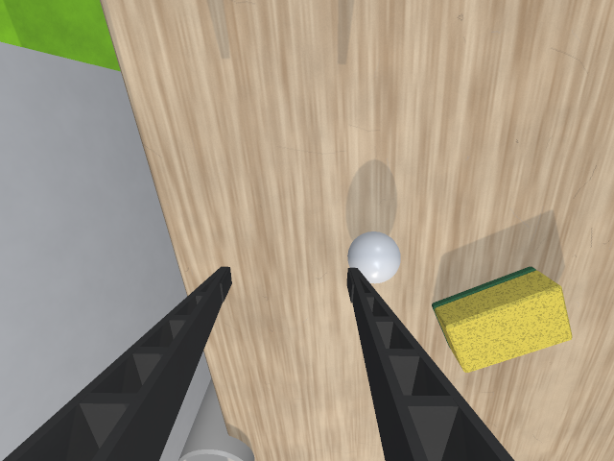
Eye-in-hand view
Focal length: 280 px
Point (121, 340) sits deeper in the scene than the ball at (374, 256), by 43.2 cm.
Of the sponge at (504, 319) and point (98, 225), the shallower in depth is the sponge at (504, 319).
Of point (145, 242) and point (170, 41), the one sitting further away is point (145, 242).
